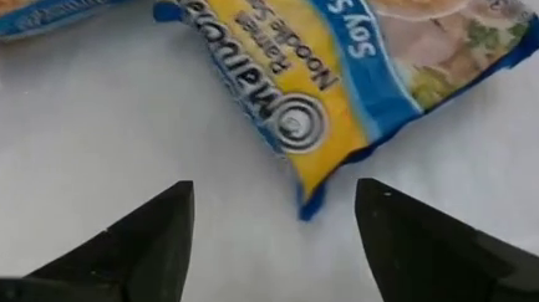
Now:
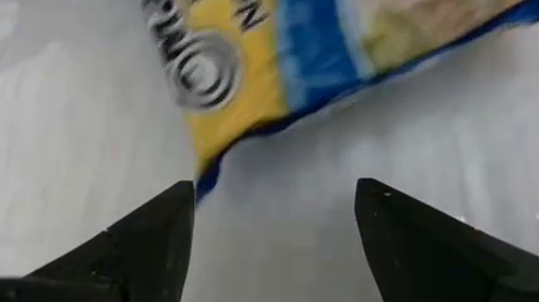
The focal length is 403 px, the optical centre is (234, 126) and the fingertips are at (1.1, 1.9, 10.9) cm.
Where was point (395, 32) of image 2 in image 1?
[429, 82]
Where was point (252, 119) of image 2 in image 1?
[344, 152]
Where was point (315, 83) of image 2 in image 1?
[384, 121]
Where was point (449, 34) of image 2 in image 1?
[464, 80]
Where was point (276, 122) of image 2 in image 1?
[362, 151]
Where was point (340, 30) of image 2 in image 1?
[394, 83]
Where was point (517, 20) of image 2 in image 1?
[501, 68]
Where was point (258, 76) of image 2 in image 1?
[341, 121]
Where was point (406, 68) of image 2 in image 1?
[440, 105]
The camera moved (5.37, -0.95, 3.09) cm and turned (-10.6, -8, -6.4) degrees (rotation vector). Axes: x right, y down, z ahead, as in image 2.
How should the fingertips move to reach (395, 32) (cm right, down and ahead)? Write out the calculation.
Same point in image 1: (429, 82)
Lens distortion: small
With the camera's turn undone = (429, 82) rotated by (10.6, 8, 6.4) degrees = (521, 25)
Parallax in x = 521 - 395 = 126 px
Pixels from centre = 521 - 234 = 287 px
Depth = (focal length * move right - pixels from centre * move ahead) / parallax = (403 * 5.37 - 287 * 3.09) / 126 = (2164.11 - 886.83) / 126 = 1277.28 / 126 = 10.1 cm
Right of the camera = (x - centre x) * depth / focal length = (395 - 234) * 10.1 / 403 = 4.0 cm
Down from the camera = (y - centre y) * depth / focal length = (32 - 126) * 10.1 / 403 = -2.4 cm
From the fingertips = (right, down, depth) - fingertips = (4.0, -2.4, 10.1) - (1.1, 1.9, 10.9) = (2.9, -4.3, -0.8) cm
Between the fingers? no
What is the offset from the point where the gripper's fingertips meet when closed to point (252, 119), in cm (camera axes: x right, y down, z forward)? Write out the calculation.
Same point in image 1: (344, 152)
Lens distortion: small
With the camera's turn undone = (344, 152) rotated by (10.6, 8, 6.4) degrees = (408, 93)
Parallax in x = 408 - 252 = 156 px
Pixels from centre = 408 - 234 = 174 px
Depth = (focal length * move right - pixels from centre * move ahead) / parallax = (403 * 5.37 - 174 * 3.09) / 156 = (2164.11 - 537.66) / 156 = 1626.45 / 156 = 10.4 cm
Right of the camera = (x - centre x) * depth / focal length = (252 - 234) * 10.4 / 403 = 0.5 cm
Down from the camera = (y - centre y) * depth / focal length = (119 - 126) * 10.4 / 403 = -0.2 cm
From the fingertips = (right, down, depth) - fingertips = (0.5, -0.2, 10.4) - (1.1, 1.9, 10.9) = (-0.6, -2.1, -0.5) cm
Between the fingers? no
